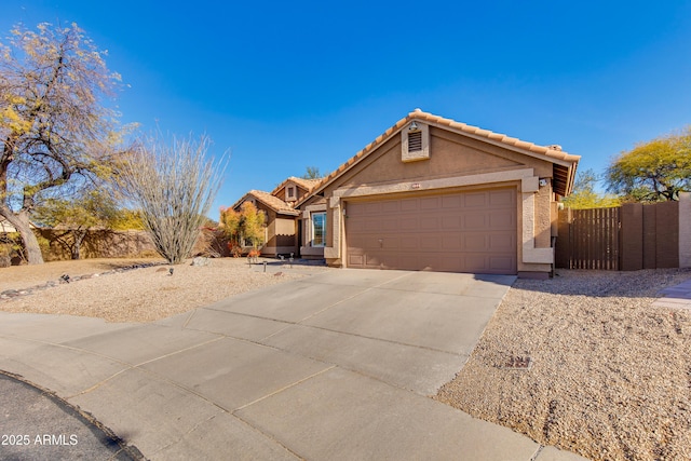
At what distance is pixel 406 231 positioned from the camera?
10.3 m

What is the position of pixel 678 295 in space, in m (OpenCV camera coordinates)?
(5.34, 1.04, 5.31)

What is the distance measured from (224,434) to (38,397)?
2476 mm

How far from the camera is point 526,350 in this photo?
13.1 ft

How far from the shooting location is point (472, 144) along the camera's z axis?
9.16 m

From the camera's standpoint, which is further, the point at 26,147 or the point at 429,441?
the point at 26,147

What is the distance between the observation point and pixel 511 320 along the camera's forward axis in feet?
16.8

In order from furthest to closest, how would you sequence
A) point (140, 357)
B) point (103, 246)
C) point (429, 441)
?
point (103, 246), point (140, 357), point (429, 441)

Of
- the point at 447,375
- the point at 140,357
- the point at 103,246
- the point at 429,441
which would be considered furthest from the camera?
the point at 103,246

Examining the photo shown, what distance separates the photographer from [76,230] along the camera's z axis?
1875cm

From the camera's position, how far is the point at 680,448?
2.24 meters

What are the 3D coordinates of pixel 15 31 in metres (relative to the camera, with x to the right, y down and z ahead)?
(-13.81, -8.32, 13.88)

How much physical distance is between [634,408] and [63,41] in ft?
69.2

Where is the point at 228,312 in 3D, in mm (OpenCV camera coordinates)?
(-2333, 1634, 6598)

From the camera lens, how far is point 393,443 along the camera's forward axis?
2.61 m

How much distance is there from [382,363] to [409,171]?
7194mm

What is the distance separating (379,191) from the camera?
10625 mm

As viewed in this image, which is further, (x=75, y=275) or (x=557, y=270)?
(x=75, y=275)

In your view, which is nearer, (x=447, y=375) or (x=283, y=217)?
(x=447, y=375)

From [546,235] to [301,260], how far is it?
1046cm

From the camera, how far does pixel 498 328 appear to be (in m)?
4.83

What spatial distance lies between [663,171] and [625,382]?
3065 centimetres

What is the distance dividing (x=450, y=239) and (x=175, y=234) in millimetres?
10031
